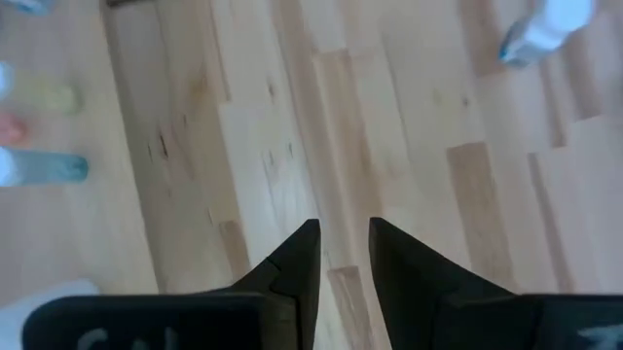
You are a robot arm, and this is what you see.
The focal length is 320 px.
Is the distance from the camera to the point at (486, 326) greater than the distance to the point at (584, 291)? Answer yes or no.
no
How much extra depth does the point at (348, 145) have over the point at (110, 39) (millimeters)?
122 millimetres
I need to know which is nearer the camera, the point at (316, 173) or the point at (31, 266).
the point at (31, 266)
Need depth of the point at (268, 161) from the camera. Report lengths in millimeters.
395 millimetres
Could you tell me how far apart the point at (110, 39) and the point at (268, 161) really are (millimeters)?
199 millimetres
